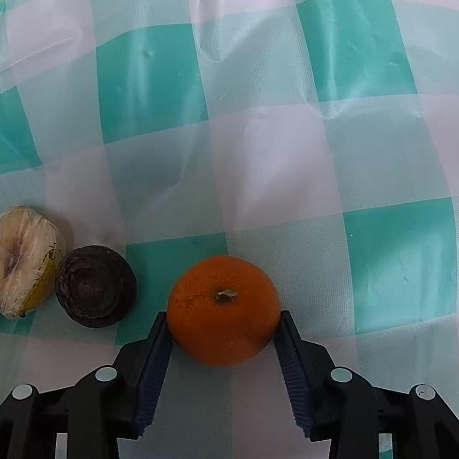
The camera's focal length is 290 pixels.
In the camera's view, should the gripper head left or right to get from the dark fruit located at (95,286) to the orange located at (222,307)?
right
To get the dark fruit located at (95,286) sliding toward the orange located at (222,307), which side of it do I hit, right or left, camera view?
left
